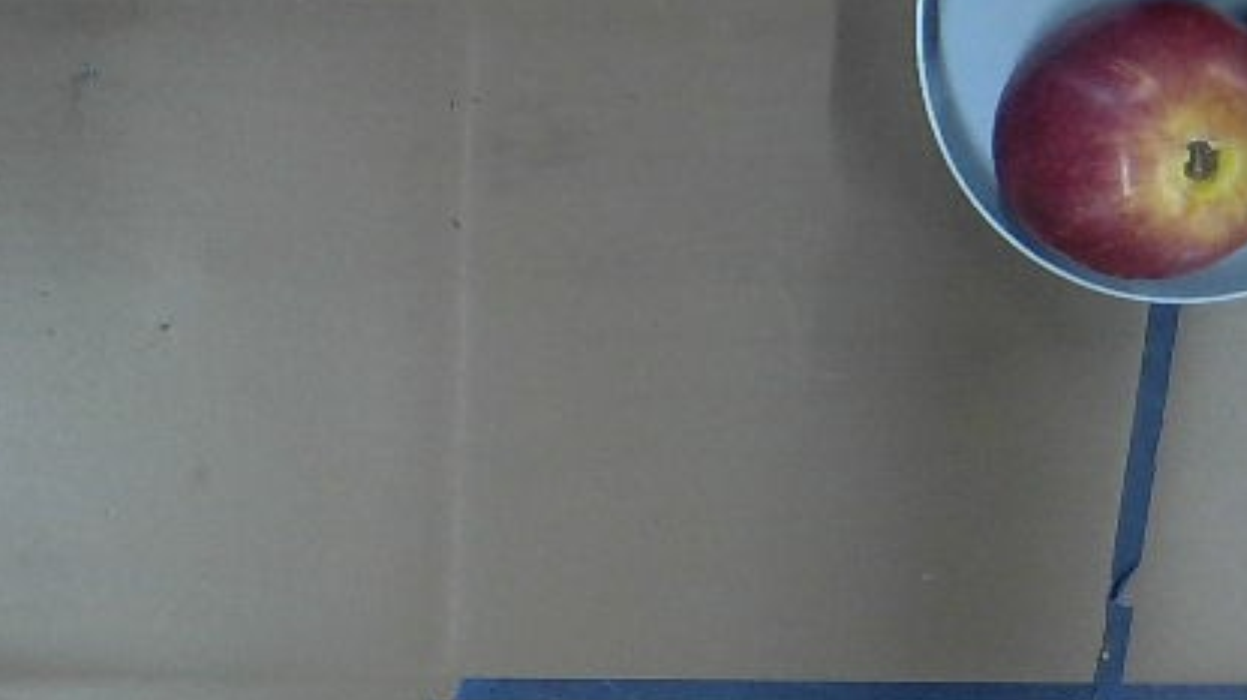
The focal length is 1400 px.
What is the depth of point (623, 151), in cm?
44.3
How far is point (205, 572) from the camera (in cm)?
47.3
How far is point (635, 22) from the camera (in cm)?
43.3
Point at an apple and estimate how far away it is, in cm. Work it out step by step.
Position in the image: (1149, 133)
Opposite edges: (1150, 1), (1150, 277)
Size in pixels = 277 - 1 = 276 px
Real size ≈ 7.7 cm
Depth = focal length * real size / size in pixels = 1400 * 7.7 / 276 = 39.1 cm
